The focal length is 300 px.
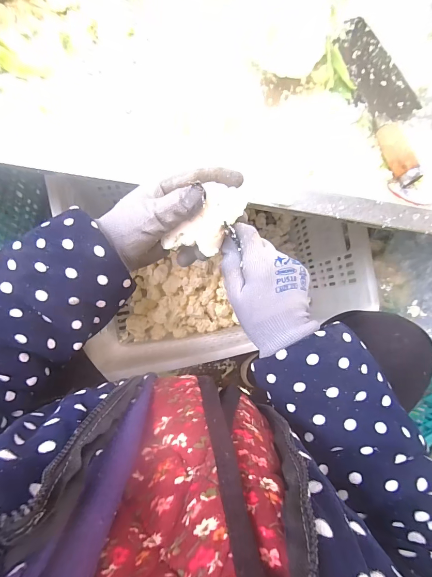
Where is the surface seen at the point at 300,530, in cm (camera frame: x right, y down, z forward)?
(4.0, 11.4, 13.7)

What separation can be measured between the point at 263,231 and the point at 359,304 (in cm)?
30.7

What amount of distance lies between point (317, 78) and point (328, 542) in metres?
0.520

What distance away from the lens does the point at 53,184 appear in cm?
45.8

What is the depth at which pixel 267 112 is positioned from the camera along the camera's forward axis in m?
0.443

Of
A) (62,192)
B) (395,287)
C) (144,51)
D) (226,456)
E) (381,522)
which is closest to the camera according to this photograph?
(226,456)

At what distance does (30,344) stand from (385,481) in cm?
30.3

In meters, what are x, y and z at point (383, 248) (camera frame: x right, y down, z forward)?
(0.366, -0.085, 0.683)

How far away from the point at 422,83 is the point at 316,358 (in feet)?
1.629

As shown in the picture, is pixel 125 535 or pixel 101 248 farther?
pixel 101 248

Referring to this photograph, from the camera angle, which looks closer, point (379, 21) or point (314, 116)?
point (314, 116)

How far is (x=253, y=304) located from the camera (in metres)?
0.264

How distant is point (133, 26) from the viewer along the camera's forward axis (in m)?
0.422

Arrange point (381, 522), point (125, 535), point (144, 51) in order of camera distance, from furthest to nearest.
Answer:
1. point (144, 51)
2. point (381, 522)
3. point (125, 535)

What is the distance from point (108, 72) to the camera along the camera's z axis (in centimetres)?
41.4

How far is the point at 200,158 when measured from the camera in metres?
0.424

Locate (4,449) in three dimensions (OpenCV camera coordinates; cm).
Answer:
(-11.0, 8.4, 14.9)

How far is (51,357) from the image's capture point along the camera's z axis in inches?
10.25

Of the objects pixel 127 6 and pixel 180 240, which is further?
pixel 127 6

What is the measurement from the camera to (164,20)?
0.434 m

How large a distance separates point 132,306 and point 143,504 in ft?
1.861

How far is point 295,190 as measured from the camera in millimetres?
426

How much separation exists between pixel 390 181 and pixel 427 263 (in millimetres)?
264
